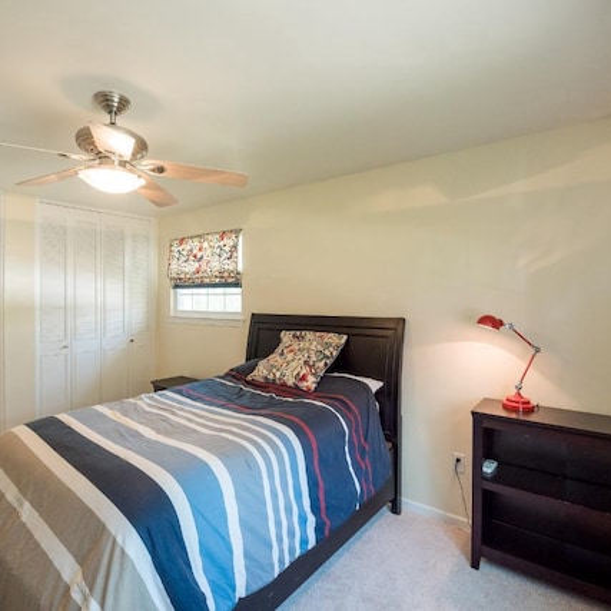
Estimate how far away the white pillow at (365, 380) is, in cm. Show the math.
Edge pixels: (327, 373), (376, 391)
Real size: about 35.2 cm
Size in the image = sqrt((376 - 327)^2 + (391 - 373)^2) = 52 px
Focal length: about 400 px
Distance = focal length * real size / size in the image = 400 * 35.2 / 52 = 270.8 cm
